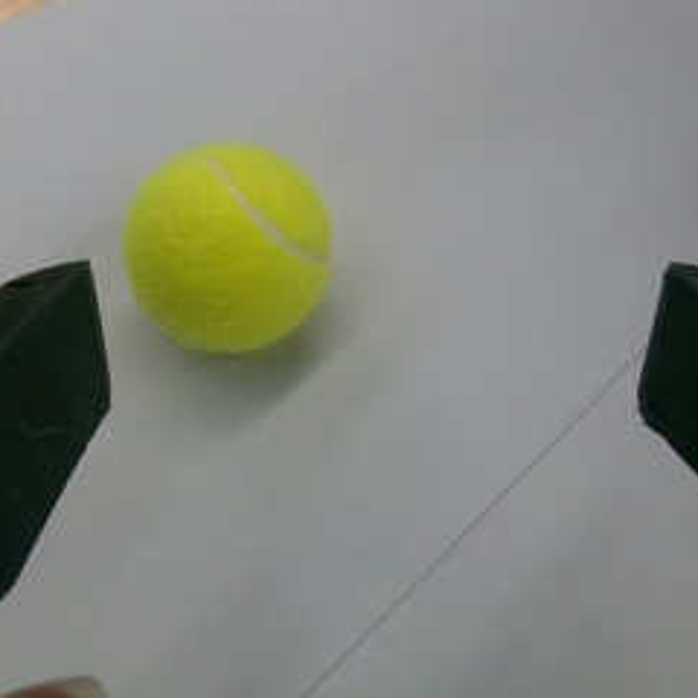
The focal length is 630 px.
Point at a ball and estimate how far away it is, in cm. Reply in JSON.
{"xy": [228, 248], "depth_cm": 17.2}
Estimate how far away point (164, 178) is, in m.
0.180
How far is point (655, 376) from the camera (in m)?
0.093
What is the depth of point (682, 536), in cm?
20.7
